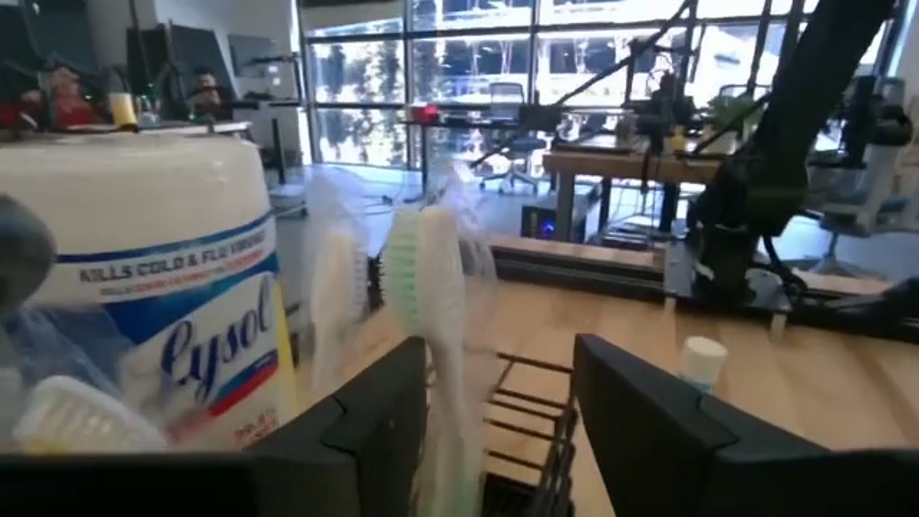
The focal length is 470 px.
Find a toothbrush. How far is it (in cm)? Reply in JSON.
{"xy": [339, 272], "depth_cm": 14.1}
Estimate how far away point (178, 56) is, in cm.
333.9
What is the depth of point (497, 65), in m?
4.32
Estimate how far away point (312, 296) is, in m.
0.14
